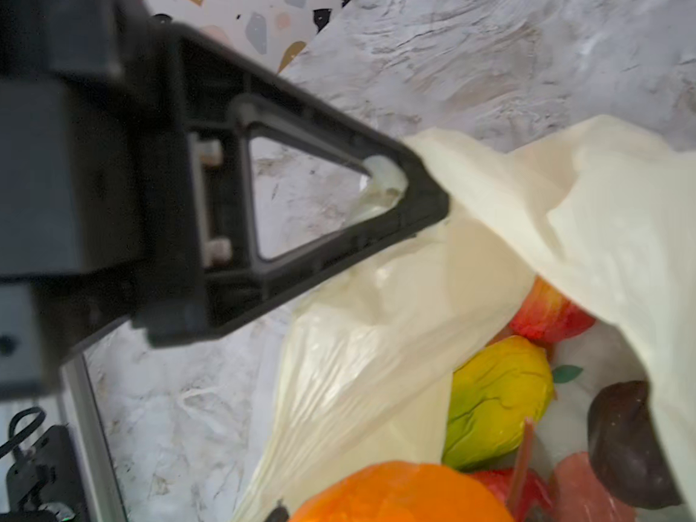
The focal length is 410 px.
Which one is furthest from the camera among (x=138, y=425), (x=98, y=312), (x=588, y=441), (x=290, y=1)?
(x=290, y=1)

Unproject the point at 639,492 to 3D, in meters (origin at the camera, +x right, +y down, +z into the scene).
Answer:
(0.131, 0.097, 0.157)

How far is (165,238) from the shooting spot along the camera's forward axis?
96 millimetres

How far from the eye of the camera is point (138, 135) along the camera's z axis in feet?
0.311

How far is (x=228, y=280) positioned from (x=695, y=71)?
1.118 ft

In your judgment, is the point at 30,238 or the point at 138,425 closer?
the point at 30,238

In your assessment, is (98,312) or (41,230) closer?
(41,230)

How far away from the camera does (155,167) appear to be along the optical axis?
9.5cm

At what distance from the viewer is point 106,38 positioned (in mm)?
71

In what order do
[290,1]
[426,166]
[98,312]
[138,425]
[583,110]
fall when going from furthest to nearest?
[290,1] → [138,425] → [583,110] → [426,166] → [98,312]

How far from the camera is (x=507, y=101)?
0.326 metres

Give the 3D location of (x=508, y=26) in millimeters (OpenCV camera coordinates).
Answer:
(144, -193, 357)

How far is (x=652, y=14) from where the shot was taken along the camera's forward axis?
0.294 meters

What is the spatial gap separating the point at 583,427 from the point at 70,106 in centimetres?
25.1

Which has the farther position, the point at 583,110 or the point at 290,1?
the point at 290,1

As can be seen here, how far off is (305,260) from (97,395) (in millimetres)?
400

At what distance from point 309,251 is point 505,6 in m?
0.366

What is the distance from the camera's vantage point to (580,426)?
210 mm

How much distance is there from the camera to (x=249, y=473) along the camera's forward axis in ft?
1.000

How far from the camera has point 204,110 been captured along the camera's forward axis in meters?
0.098

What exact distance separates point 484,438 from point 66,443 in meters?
0.393

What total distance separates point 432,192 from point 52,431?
0.449m

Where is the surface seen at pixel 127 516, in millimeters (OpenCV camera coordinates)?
(-176, 197, 347)
